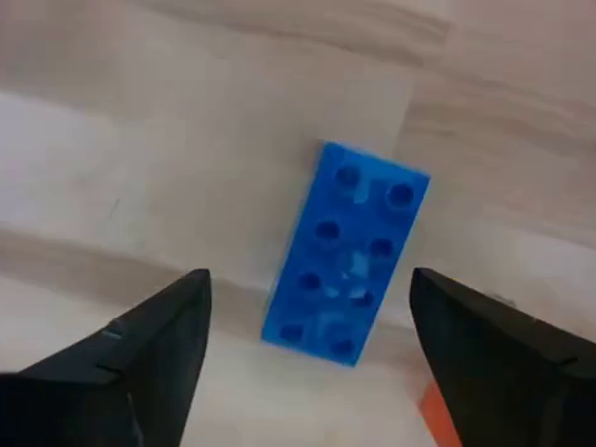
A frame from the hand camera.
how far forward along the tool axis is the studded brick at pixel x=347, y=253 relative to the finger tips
1.1 centimeters
